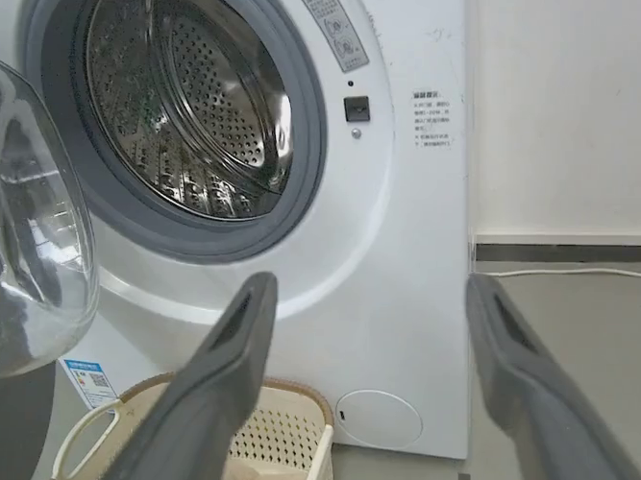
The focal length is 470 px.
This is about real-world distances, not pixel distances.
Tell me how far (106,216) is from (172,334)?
0.553ft

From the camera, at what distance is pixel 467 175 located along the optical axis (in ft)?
1.329

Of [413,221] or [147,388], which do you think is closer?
[413,221]

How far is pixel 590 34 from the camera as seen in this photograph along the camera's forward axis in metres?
0.770

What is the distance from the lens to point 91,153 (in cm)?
59.3

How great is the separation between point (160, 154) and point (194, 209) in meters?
0.104

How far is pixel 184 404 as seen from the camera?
0.256ft

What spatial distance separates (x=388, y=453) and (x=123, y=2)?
2.192 feet

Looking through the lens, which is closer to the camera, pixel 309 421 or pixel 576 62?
pixel 309 421

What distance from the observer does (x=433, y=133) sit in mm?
395

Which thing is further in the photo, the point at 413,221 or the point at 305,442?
the point at 305,442

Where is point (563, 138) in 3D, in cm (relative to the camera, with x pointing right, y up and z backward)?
(45.5, 19.2, -86.0)

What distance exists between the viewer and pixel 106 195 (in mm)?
582

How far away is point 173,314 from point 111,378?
0.198 metres

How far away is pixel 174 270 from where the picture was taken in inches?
23.39

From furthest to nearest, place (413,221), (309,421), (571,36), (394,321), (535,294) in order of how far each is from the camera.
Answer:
(535,294) → (571,36) → (309,421) → (394,321) → (413,221)

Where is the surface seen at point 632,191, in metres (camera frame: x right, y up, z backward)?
(0.599, 0.095, -0.864)

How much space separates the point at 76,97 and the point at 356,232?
1.197 feet

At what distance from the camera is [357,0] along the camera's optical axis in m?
0.380

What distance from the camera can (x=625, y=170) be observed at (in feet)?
2.791

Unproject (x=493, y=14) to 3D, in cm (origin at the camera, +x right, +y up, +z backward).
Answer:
(29.8, 38.9, -80.5)

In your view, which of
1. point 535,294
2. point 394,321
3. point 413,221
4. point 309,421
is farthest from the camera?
point 535,294

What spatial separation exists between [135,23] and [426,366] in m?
0.547
